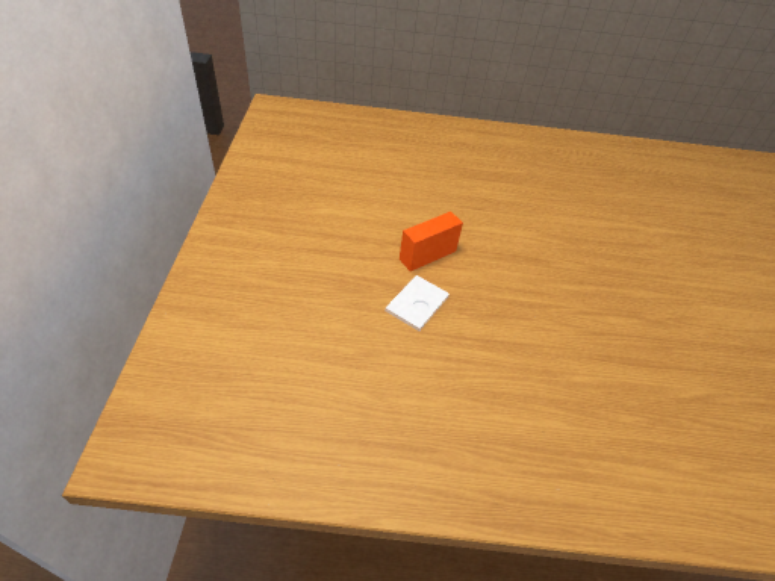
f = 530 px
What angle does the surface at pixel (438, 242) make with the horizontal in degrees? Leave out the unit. 89
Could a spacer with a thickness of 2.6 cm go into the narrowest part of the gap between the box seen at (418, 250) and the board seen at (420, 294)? nope
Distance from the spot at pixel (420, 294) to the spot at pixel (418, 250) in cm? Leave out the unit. 6.7
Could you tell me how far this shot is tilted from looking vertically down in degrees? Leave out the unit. 41
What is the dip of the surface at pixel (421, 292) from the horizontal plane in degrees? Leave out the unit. 1
